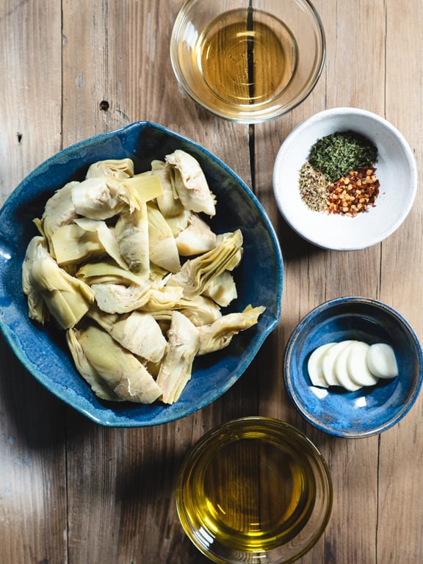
**Question:** Does the glass bowl near <254, 493> sit beyond the 90 centimetres mark from the camera? Yes or no?
**Answer:** No.

**Question:** Find the distance between the small white ceramic bowl near <386, 172> and the camera.
**Answer:** Roughly 52.3 centimetres.

**Question:** Let me know the depth of the artichoke heart near <117, 366>.
**Answer:** Roughly 46.1 centimetres.

**Question:** Let me know whether the pile of artichoke heart near <136, 275> is farther from the camera than 20 centimetres. Yes or no?
**Answer:** Yes.

**Question:** 41 centimetres — is the point at <25, 60> closer than that to the camera? Yes or no?
**Answer:** No.

